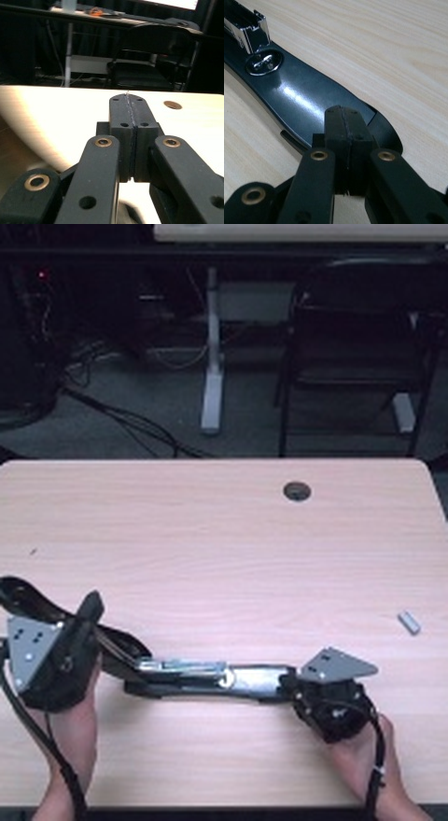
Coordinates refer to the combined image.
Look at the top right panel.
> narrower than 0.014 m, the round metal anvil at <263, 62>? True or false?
False.
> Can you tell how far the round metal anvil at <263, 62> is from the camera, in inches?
Approximately 5.6 in.
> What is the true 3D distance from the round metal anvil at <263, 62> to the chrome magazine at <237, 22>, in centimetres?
My estimate is 3.0 cm.
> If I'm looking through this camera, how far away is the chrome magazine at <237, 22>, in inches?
It's 4.8 in away.
